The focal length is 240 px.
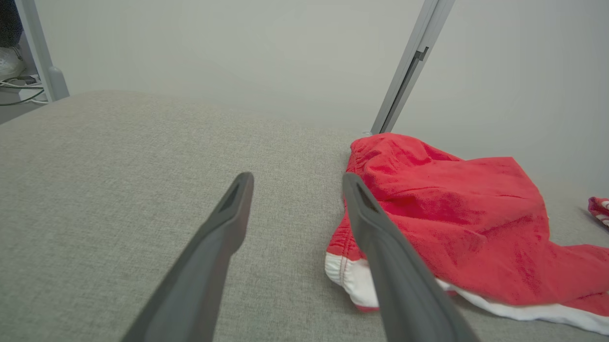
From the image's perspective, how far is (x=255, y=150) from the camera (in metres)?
0.299

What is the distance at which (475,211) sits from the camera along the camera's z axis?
0.642 ft

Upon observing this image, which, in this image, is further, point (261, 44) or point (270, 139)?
point (261, 44)

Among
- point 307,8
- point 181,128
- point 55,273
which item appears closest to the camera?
point 55,273

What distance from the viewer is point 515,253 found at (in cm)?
20.2

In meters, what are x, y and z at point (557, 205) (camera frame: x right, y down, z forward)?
(0.394, 0.054, 0.351)

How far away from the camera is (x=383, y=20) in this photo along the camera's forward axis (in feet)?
1.792

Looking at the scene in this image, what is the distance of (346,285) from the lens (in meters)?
0.155

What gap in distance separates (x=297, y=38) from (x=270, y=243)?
0.548 metres

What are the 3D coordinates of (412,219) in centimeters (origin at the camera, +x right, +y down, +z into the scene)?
(8.5, 3.8, 18.7)

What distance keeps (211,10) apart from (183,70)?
0.585 feet

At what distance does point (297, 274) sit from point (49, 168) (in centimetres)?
25.4

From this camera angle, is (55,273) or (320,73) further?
(320,73)

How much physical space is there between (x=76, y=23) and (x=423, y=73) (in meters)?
0.928

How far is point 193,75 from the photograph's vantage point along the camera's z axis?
652 millimetres

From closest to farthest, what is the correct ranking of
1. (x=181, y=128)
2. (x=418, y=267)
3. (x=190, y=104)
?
(x=418, y=267) → (x=181, y=128) → (x=190, y=104)

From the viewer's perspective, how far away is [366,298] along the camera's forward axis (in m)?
0.154

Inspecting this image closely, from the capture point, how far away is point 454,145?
0.741 m

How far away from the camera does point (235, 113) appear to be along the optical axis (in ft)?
1.291

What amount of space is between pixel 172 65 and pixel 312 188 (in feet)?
2.017

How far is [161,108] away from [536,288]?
48.5 centimetres

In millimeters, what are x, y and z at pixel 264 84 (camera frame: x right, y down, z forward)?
(-113, -241, 656)

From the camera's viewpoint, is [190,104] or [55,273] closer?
[55,273]
